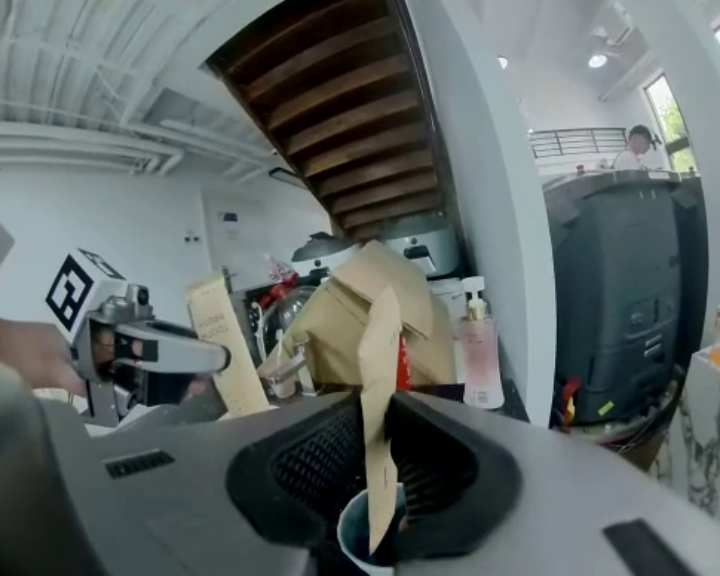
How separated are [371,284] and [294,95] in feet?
5.693

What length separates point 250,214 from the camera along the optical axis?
283.5 centimetres

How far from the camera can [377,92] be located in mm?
1278

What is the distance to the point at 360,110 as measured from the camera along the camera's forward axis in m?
1.410

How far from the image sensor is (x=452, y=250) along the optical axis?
1398 mm

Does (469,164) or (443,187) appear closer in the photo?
(469,164)

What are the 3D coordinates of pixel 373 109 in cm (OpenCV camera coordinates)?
(7.2, -132.4, 137.5)

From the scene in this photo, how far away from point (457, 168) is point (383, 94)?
0.797 meters

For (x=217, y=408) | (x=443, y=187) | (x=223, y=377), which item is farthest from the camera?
(x=443, y=187)

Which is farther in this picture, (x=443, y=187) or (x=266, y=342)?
(x=443, y=187)

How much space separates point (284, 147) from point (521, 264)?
1955mm

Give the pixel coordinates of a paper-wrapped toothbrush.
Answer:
[377, 382]

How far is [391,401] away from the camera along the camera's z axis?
4.03 inches

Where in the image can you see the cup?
[352,541]

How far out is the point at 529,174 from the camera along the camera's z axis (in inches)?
18.98

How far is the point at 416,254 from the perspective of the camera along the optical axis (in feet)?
4.588

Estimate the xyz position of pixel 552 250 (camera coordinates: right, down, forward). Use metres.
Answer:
(0.706, -0.134, 0.642)

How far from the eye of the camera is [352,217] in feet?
8.174

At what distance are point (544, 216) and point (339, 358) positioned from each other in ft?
2.286
